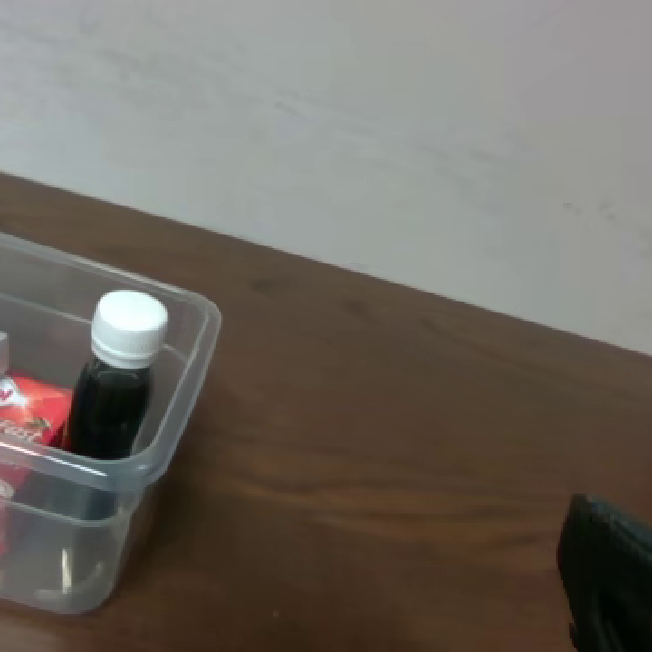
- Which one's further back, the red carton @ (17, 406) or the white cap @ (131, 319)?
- the red carton
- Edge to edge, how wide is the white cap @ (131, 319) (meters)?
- around 0.028 meters
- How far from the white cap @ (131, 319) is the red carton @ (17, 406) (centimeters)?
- around 9.0 centimeters
